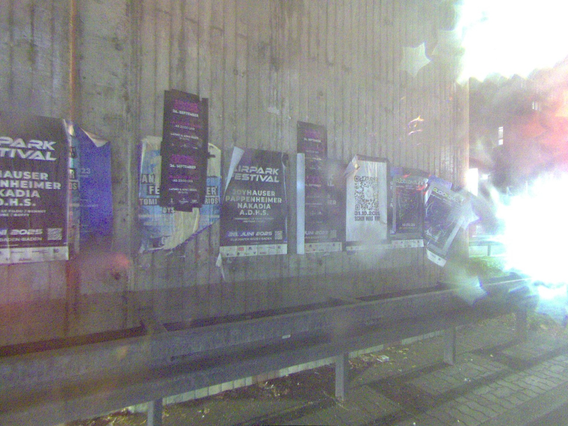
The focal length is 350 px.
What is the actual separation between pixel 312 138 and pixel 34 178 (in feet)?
6.79

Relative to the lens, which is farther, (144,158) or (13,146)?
(144,158)

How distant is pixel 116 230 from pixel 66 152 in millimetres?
554

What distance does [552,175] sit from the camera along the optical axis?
47069 millimetres

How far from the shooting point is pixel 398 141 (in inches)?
146

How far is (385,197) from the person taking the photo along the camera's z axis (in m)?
3.61

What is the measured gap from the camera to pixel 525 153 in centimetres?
4364

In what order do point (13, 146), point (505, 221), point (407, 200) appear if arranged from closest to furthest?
point (13, 146) < point (407, 200) < point (505, 221)

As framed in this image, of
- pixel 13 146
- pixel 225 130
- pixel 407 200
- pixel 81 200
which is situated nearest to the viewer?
pixel 13 146

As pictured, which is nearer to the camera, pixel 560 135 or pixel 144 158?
pixel 144 158

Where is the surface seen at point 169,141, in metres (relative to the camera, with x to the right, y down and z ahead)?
(-0.81, -0.49, 2.51)

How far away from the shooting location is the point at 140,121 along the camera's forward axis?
7.96ft

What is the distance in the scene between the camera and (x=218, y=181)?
8.82 feet

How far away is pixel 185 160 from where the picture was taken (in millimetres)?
2586

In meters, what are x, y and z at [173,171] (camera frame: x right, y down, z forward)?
(-0.79, -0.29, 2.53)

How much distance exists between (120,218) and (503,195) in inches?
1911

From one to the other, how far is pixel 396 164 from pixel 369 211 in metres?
0.63

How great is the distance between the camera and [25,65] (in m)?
2.11

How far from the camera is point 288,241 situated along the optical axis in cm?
301

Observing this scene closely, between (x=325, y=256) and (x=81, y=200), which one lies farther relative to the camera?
(x=325, y=256)

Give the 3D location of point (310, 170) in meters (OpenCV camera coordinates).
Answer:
(0.24, -0.36, 3.12)

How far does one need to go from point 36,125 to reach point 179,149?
0.82 meters

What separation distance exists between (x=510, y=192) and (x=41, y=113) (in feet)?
140
